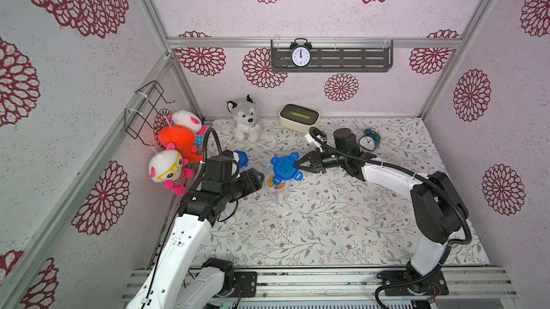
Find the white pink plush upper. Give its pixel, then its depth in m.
(179, 117), 0.957 m
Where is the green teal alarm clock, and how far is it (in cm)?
(369, 140), 107.5 cm
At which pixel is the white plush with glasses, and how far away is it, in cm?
(167, 166), 81.2 cm
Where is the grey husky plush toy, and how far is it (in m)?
(246, 114), 1.007 m
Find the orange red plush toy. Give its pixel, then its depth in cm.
(181, 136), 90.7 cm
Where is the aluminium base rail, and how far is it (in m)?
(487, 282), 0.772 m
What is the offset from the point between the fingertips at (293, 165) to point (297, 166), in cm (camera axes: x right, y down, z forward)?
1.2, 0.3, -1.2
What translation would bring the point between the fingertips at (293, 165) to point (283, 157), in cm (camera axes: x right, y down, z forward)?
-3.5, -2.6, 0.9
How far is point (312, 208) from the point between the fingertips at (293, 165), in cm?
23.2
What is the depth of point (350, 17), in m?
0.890
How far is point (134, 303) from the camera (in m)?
0.391
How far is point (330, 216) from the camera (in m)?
0.904
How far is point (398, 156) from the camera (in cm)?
108.7
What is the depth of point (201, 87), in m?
1.126
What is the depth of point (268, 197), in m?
0.946
